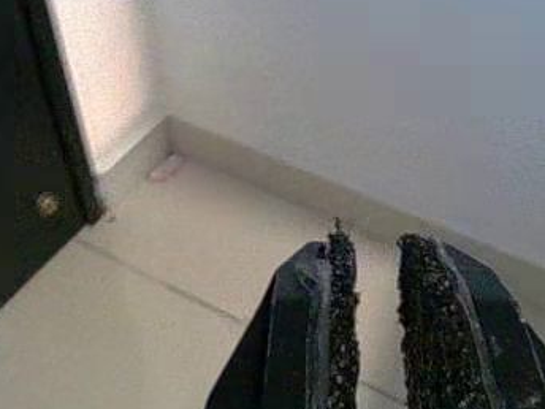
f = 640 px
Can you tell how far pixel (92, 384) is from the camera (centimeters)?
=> Around 89.5 centimeters.
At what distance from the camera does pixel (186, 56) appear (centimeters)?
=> That's 99.6 centimeters.
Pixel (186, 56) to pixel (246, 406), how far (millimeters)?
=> Roughly 964 millimeters.
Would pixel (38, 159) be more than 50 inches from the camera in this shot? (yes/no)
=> No.
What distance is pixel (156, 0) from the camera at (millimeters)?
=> Looks like 952 millimeters.
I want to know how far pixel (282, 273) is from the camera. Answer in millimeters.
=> 95 millimeters.
